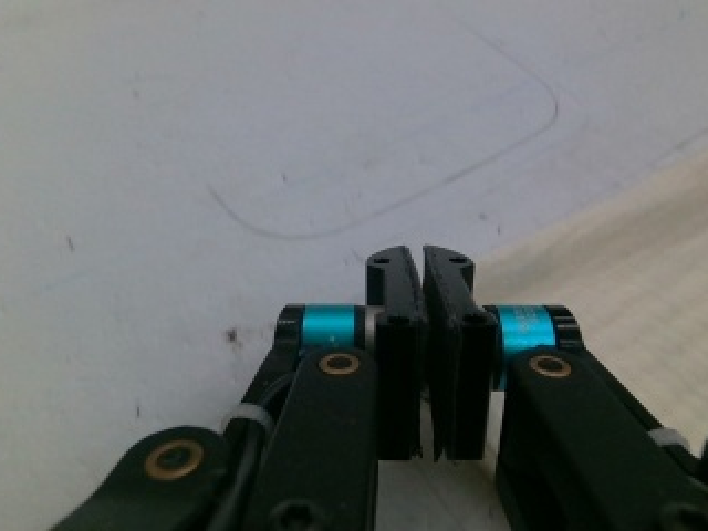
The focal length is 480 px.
Operator: Okay, the point at (545, 162) versus the point at (350, 423): which one's closer to the camera?
Robot: point at (350, 423)
Operator: Give the depth of the point at (656, 195) relative to the camera. Answer in cm. Leave out the unit.
Robot: 16.6
Operator: How far back from the lens is the point at (23, 87)? Answer in cm. Leave out the unit.
Robot: 18.1
Operator: What's the spatial distance between the point at (656, 195) and the point at (213, 175)? Answer in cm. Leave out the unit.
Robot: 15.3
Operator: From the camera, how far is the point at (317, 198)? Answer in cm. Leave out the unit.
Robot: 15.6
